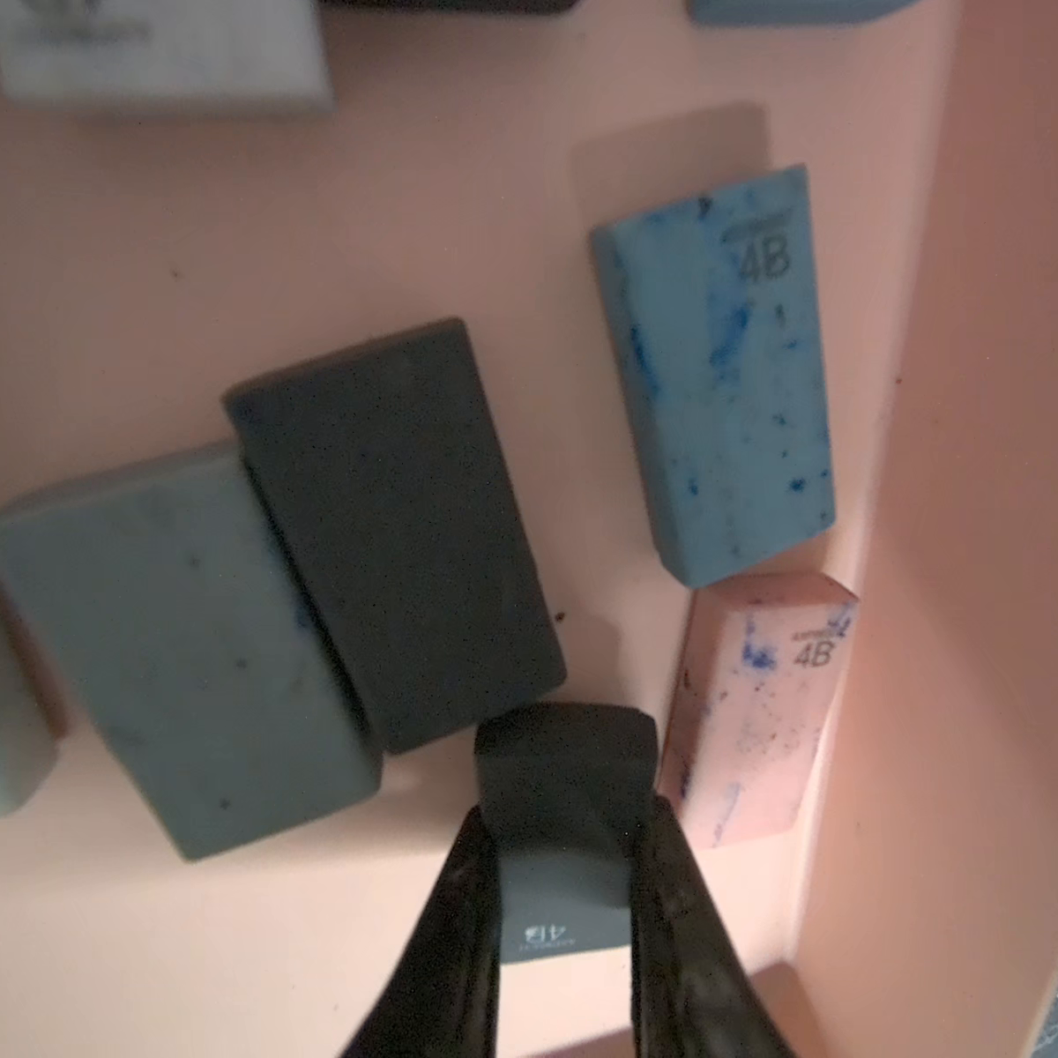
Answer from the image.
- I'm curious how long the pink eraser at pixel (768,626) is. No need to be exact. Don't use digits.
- four centimetres
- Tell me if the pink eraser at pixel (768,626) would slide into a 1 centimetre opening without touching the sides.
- nope
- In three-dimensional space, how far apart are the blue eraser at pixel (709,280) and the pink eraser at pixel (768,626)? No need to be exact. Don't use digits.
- five centimetres
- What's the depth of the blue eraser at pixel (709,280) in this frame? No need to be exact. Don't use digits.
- six centimetres
